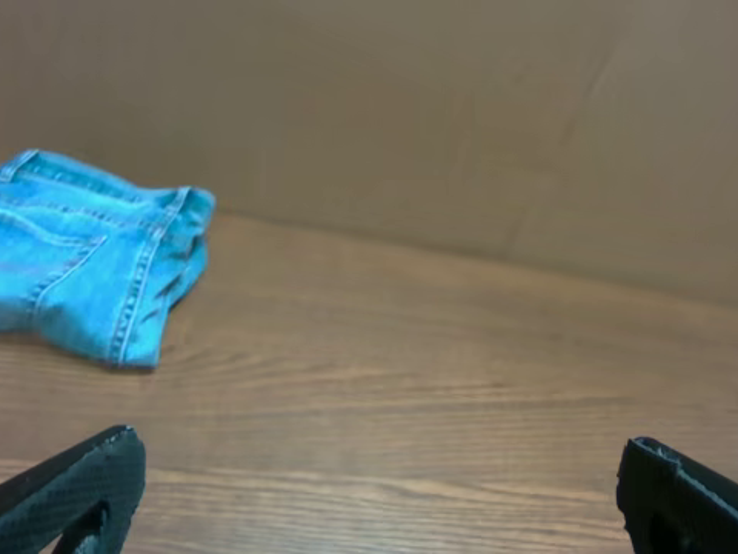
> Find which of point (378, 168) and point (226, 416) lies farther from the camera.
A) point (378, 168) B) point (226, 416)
A)
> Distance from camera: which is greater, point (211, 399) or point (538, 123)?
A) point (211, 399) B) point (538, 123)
B)
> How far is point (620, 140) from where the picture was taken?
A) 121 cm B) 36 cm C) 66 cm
C)
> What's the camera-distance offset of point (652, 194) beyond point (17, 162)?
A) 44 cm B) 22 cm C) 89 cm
B)
